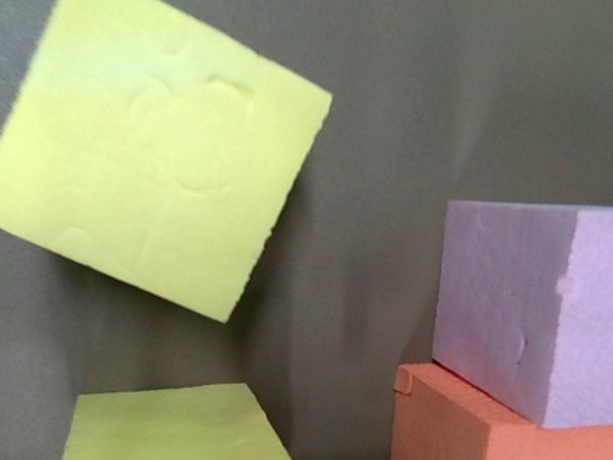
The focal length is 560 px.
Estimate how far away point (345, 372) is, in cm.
20.6
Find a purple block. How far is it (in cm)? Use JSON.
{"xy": [567, 307], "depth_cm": 14.5}
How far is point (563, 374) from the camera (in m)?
0.15
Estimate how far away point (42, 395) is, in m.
0.19
